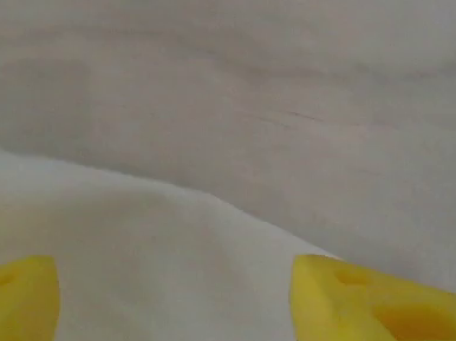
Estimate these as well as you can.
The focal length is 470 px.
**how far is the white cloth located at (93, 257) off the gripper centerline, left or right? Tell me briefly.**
Best guess: 21 millimetres left.

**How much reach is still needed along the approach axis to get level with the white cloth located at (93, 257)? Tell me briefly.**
Still 23 millimetres.

